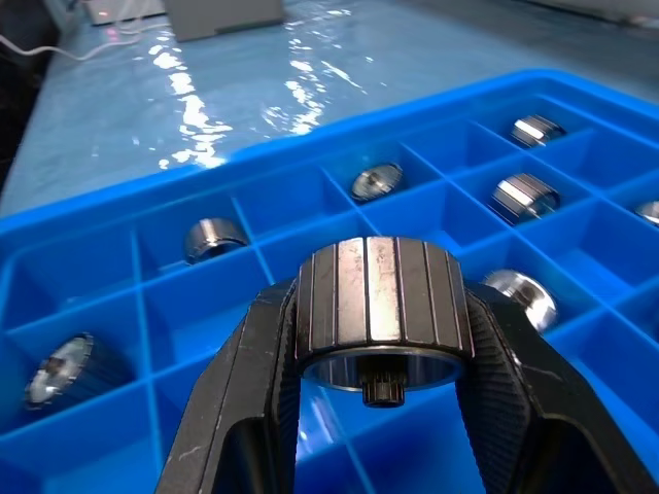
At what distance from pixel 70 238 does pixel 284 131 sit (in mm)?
212

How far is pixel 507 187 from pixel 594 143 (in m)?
0.07

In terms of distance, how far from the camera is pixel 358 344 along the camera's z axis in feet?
0.22

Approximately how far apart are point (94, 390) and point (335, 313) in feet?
0.44

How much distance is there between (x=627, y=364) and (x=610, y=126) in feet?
0.50

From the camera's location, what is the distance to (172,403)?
0.15 metres

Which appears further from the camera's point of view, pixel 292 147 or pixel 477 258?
pixel 292 147

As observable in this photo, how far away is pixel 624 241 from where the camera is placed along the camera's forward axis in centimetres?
18.9

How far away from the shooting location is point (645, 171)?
0.21 m

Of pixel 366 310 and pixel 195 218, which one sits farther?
pixel 195 218

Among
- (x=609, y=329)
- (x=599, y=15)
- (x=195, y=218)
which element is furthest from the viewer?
(x=599, y=15)

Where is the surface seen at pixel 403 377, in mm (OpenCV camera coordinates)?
(15, 25, 78)

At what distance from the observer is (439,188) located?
0.21 m

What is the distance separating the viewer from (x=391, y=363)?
3.08 inches

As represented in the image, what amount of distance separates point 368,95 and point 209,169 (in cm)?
24.4

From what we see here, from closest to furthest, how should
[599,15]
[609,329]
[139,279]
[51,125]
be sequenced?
[609,329] < [139,279] < [51,125] < [599,15]

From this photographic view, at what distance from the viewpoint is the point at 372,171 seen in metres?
0.24

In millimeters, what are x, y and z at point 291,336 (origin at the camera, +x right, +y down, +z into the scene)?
(-6, 17, 78)

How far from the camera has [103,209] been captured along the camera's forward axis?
0.20 metres

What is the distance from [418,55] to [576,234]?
35.1 centimetres

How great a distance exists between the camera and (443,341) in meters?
0.07

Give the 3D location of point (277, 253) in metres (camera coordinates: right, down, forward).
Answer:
(-0.022, 0.002, 0.191)
